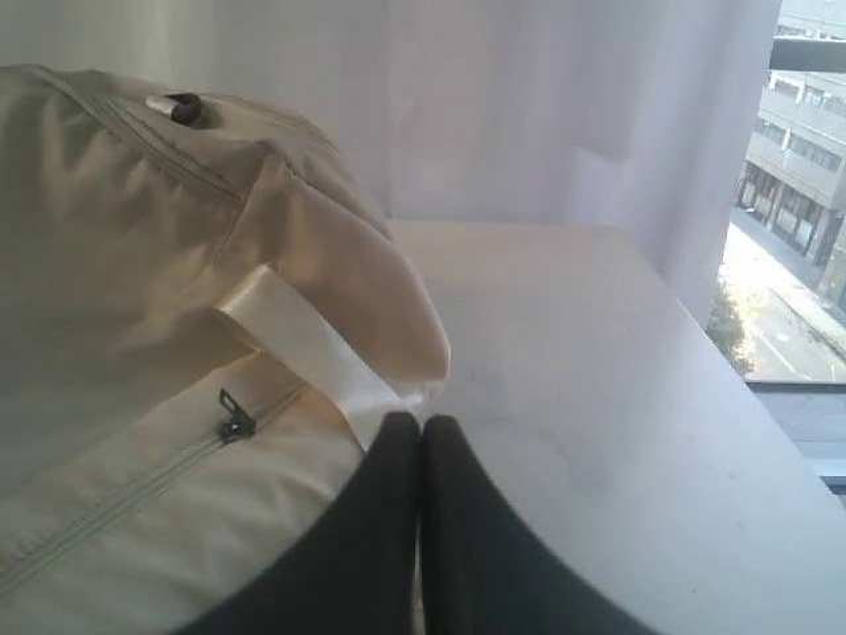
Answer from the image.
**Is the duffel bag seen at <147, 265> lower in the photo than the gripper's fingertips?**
No.

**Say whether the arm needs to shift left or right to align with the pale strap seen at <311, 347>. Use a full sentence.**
In this image, the pale strap seen at <311, 347> sits on the gripper's left.

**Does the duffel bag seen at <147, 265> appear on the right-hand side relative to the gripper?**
no

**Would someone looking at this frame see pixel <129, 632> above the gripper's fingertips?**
No.

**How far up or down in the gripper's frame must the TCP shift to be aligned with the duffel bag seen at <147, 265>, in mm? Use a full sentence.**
The up/down move of the end effector in its own frame that lines it up with the duffel bag seen at <147, 265> is 46 mm down.

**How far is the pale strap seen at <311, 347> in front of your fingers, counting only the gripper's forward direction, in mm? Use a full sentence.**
Looking down the gripper's axis, the fingertips are behind the pale strap seen at <311, 347> by 203 mm.

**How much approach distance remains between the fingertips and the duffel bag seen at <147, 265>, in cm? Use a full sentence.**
The approach depth from the fingertips to the duffel bag seen at <147, 265> is about 25.6 cm.

